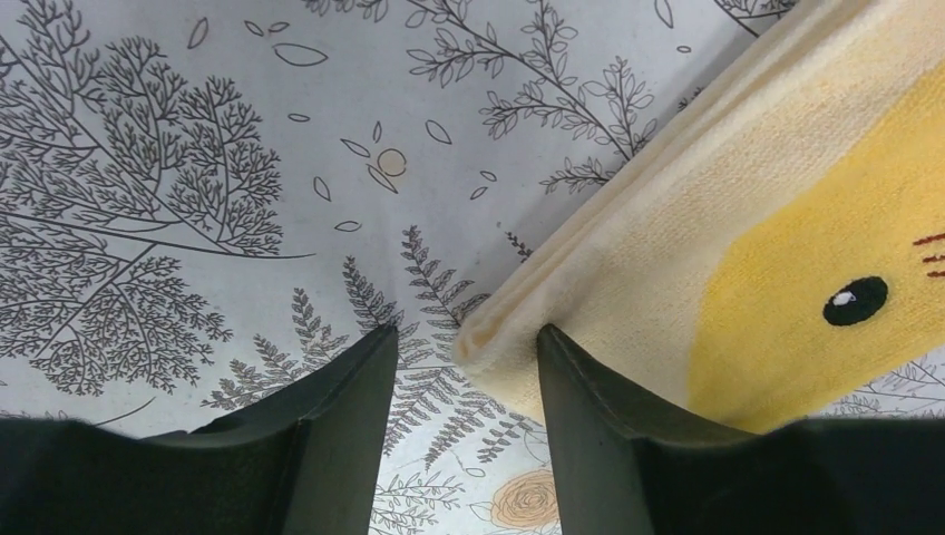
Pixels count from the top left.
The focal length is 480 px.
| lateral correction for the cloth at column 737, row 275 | Right. |
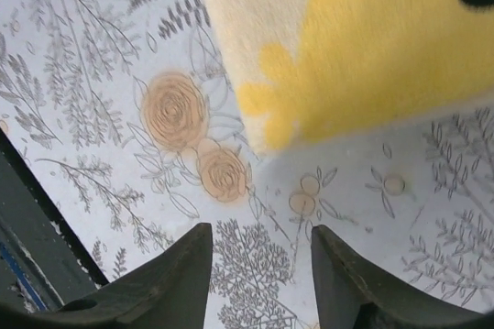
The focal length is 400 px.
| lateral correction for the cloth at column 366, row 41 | Right. |
